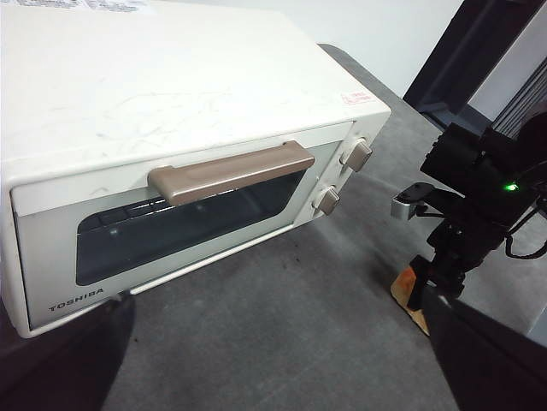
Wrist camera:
Q: distance left right from fingers to the beige handle near (x=185, y=184), in centimetres? Answer in JSON. Positive means right.
A: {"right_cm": -6.2}
Q: How much reach is still needed along the approach axis to get level with the beige handle near (x=185, y=184), in centimetres? Answer in JSON.
A: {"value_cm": 13.5}
